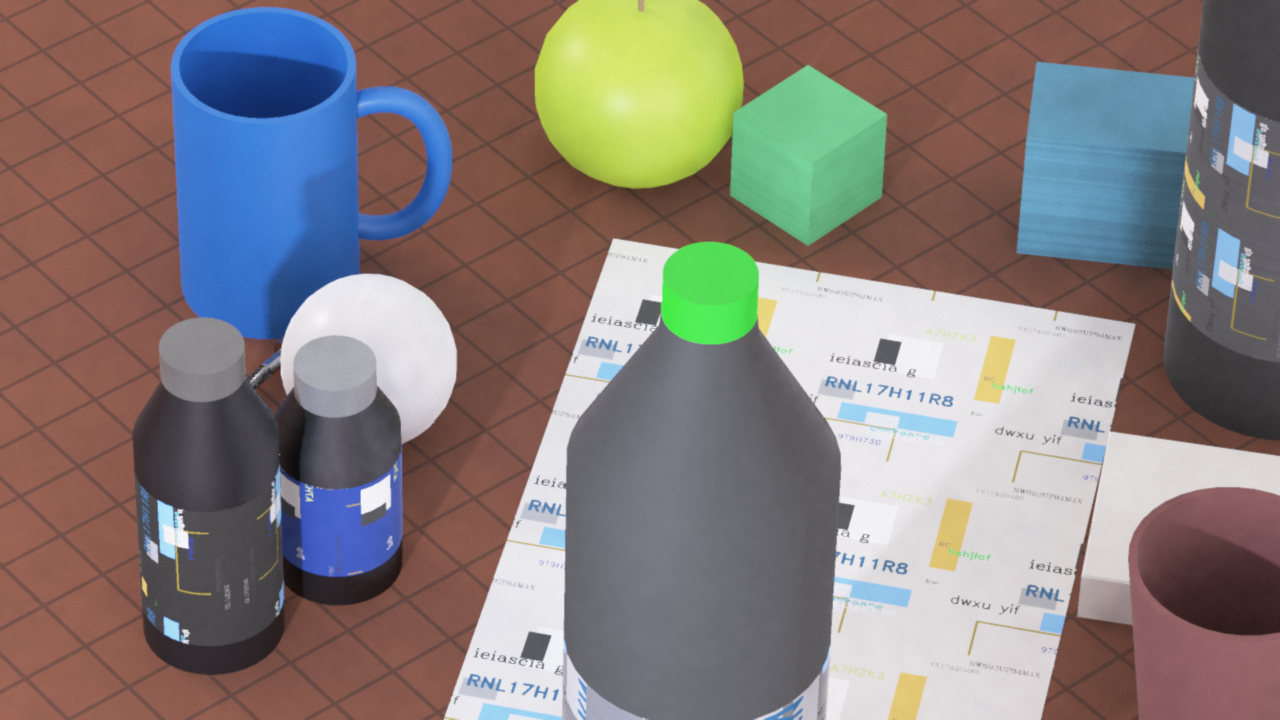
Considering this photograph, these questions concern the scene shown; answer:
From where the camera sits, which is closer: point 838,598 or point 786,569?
point 786,569

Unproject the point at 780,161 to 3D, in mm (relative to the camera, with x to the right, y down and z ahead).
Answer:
(56, -78, 2177)

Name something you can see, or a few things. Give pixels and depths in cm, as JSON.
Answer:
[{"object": "block", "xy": [1104, 165], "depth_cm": 215.4}]

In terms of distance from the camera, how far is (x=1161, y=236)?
2.175m

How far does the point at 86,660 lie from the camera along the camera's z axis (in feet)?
6.599

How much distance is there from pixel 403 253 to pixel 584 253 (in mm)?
72

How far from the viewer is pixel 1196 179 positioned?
81.20 inches

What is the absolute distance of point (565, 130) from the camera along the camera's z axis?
2.180 meters

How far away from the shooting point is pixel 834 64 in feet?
7.468

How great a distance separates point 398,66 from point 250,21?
15.6cm

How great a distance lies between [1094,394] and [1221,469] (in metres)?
0.080

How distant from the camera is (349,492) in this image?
199.7 centimetres

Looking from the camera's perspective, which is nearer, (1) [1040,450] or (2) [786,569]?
(2) [786,569]

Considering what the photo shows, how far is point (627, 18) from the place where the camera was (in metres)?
2.173

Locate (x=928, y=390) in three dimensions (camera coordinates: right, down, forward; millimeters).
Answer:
(111, 12, 2129)

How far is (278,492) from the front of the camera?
1.975 meters

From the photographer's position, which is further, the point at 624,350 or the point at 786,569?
the point at 624,350

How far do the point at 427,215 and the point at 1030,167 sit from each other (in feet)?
0.778
